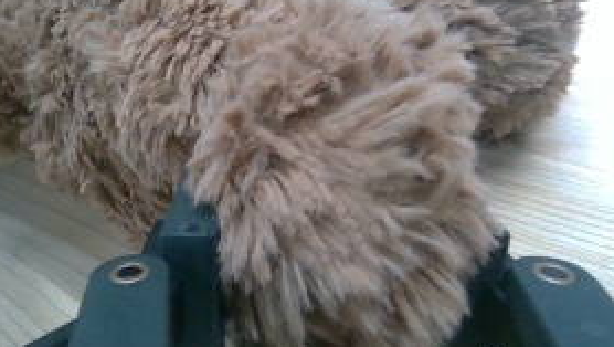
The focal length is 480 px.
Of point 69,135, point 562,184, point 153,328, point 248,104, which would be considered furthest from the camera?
point 562,184

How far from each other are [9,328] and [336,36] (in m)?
0.188

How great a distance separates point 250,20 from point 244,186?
0.117ft

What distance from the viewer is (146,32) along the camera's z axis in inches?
4.29

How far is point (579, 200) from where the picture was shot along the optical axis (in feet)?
0.574

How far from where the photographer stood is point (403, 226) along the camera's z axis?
73 millimetres

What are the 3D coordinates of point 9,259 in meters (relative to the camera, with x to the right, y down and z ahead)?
(-0.143, 0.041, 0.220)

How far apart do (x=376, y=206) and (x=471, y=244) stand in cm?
1.6

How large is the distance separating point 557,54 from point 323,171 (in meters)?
0.138

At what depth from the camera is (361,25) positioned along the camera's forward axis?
0.280 ft

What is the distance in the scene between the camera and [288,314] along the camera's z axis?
0.234 feet

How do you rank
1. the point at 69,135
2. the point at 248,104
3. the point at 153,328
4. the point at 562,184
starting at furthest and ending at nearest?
the point at 562,184 → the point at 69,135 → the point at 248,104 → the point at 153,328

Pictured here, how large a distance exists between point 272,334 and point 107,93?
8.2cm

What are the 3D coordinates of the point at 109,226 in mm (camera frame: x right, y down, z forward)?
(-93, 25, 220)

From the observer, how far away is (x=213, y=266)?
0.241 feet

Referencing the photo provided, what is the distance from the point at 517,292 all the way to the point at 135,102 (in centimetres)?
8.1

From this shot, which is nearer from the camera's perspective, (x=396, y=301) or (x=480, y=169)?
(x=396, y=301)

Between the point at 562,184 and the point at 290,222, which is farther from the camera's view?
the point at 562,184

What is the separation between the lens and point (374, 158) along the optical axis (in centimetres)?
7.5

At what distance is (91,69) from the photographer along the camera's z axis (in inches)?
4.83

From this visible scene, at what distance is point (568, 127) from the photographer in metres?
0.201

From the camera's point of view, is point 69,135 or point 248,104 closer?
point 248,104

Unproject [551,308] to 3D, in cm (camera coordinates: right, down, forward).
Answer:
(3.2, 1.8, 6.5)
